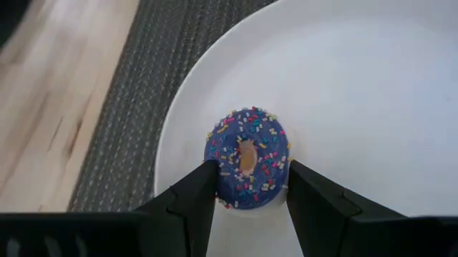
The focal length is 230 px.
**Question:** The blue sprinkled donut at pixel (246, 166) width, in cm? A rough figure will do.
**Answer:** 3 cm

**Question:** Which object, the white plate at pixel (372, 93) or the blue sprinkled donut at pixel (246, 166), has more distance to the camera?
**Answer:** The white plate

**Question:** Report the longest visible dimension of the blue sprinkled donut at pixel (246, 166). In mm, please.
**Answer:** 44 mm

